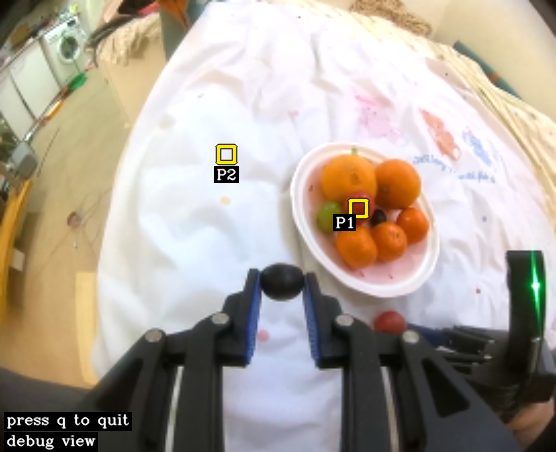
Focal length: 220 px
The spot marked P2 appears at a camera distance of 0.23 m.
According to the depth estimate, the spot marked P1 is 0.19 m from the camera.
